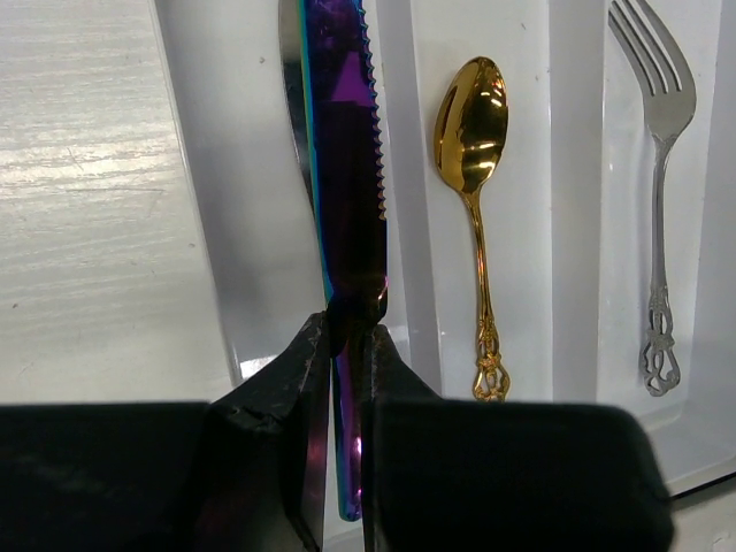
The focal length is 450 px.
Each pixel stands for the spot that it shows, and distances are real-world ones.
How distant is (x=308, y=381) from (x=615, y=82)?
0.212m

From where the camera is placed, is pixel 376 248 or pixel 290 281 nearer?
pixel 376 248

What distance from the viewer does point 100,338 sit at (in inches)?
6.82

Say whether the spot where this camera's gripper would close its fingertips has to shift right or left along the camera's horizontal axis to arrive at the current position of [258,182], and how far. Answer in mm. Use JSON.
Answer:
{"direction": "left", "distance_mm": 36}

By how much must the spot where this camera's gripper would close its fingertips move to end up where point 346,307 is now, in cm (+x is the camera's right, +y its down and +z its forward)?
(0.0, -0.8, -1.4)

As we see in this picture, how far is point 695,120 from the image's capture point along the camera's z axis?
9.19 inches

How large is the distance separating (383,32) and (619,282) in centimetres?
17.5

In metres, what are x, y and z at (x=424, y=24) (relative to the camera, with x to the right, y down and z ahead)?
(0.023, -0.103, 0.181)

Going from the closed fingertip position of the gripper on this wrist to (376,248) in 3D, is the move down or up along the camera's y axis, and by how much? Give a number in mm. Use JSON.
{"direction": "up", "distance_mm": 26}

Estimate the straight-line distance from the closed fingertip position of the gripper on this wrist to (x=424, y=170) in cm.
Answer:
8.4

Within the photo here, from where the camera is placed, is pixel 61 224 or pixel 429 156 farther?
pixel 429 156

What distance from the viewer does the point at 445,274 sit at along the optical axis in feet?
0.685

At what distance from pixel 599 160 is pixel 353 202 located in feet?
0.512

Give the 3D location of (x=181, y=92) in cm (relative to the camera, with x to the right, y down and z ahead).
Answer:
(-6.7, -6.7, 16.0)

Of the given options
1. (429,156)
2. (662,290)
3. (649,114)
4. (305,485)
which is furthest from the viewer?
(662,290)

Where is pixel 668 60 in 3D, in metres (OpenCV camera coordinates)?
(0.148, -0.108, 0.220)

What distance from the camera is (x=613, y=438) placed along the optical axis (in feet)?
0.108

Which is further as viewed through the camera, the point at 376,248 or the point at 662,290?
the point at 662,290

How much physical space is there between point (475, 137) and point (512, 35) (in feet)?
0.179

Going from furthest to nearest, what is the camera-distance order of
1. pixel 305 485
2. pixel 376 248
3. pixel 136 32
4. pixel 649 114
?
pixel 649 114
pixel 136 32
pixel 376 248
pixel 305 485

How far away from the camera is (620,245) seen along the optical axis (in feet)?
0.774

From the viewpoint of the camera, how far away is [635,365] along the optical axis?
0.850 ft

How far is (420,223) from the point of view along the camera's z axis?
199 millimetres

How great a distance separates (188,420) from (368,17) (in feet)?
0.589

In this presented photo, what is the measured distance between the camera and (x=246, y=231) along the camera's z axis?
17.7cm

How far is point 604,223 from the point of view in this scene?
0.756 ft

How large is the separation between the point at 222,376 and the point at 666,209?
0.791 ft
